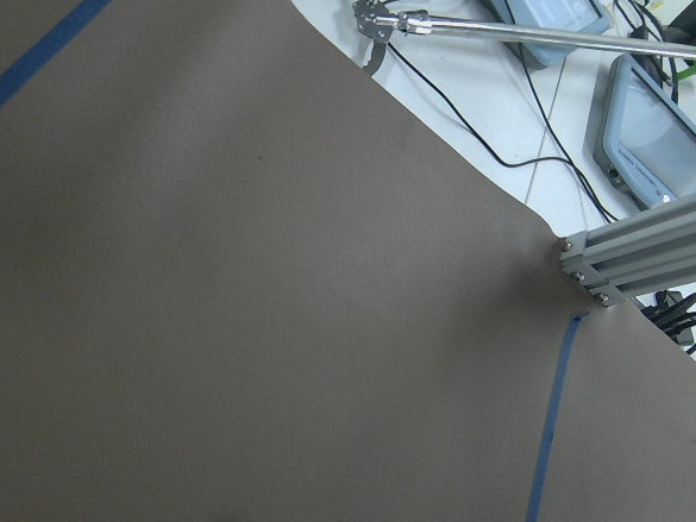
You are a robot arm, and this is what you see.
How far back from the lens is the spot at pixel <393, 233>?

37.4 cm

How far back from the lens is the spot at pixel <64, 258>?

26.3 cm

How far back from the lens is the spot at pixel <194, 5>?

34.1 cm

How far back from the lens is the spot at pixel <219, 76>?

33.6 cm

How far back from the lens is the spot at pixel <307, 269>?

33.0 cm

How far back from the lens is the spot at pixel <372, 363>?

33.6 cm

